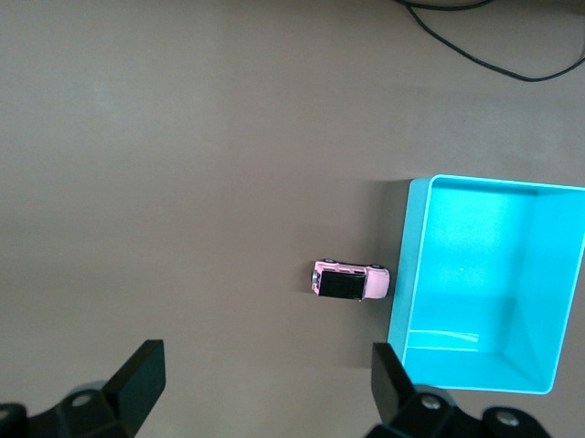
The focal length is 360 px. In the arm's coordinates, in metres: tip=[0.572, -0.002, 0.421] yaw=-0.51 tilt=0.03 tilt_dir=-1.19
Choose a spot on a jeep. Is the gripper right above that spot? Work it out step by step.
Jeep: pixel (352, 280)
Going straight down, the gripper lands at: (278, 222)
Gap right in the picture ≈ 0.113 m
Gap up in the picture ≈ -0.090 m
Picture right, in the arm's axes = (cos(yaw), sin(yaw)) = (cos(-0.51), sin(-0.51)) = (0.873, -0.488)
Picture up, in the arm's axes = (-sin(yaw), cos(yaw)) = (0.488, 0.873)
Move = gap right · picture right + gap up · picture up = 0.113 · (0.873, -0.488) + (-0.090) · (0.488, 0.873) = (0.055, -0.134) m
New position = tip + move = (0.572, -0.002) + (0.055, -0.134) = (0.627, -0.136) m
Distance to move = √(0.055² + (-0.134)²) = 0.145 m
Lined up (within 0.02 m)? 0.145 ≥ 0.02, so no
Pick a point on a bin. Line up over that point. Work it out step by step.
Bin: pixel (406, 265)
Going straight down, the gripper lands at: (278, 222)
Gap right in the picture ≈ 0.196 m
Gap up in the picture ≈ -0.065 m
Picture right, in the arm's axes = (cos(yaw), sin(yaw)) = (cos(-0.51), sin(-0.51)) = (0.873, -0.488)
Picture up, in the arm's axes = (-sin(yaw), cos(yaw)) = (0.488, 0.873)
Move = gap right · picture right + gap up · picture up = 0.196 · (0.873, -0.488) + (-0.065) · (0.488, 0.873) = (0.139, -0.152) m
New position = tip + move = (0.572, -0.002) + (0.139, -0.152) = (0.711, -0.154) m
Distance to move = √(0.139² + (-0.152)²) = 0.206 m
Lined up before the move (within 0.02 m)? 0.206 ≥ 0.02, so no
